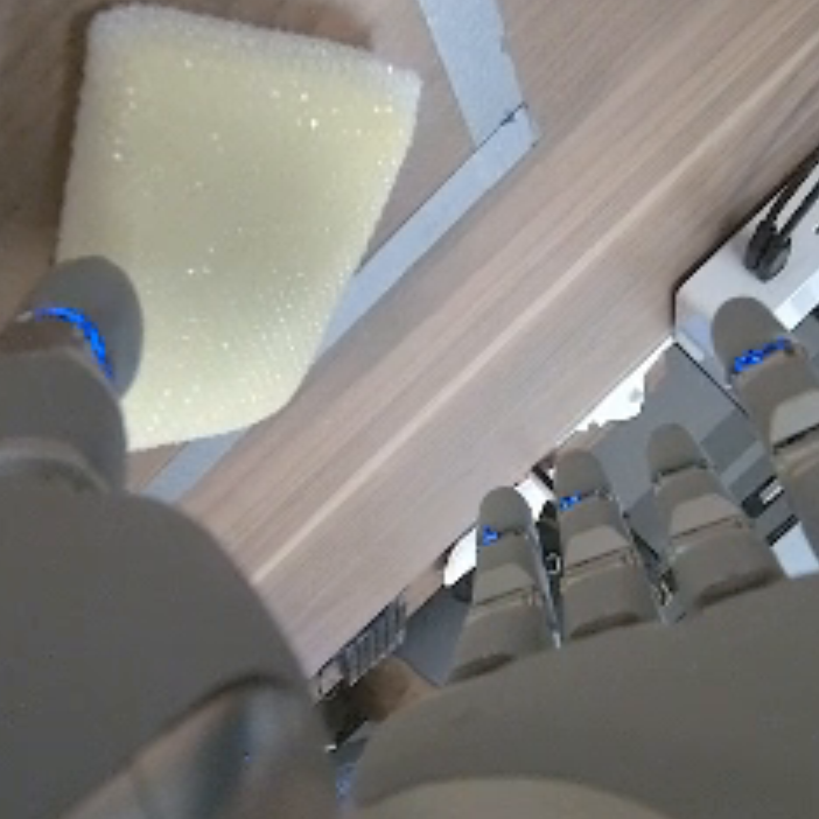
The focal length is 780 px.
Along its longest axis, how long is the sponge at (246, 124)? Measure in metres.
~0.10 metres
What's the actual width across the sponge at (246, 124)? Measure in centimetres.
~7 centimetres
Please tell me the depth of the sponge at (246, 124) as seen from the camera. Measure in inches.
~6 inches
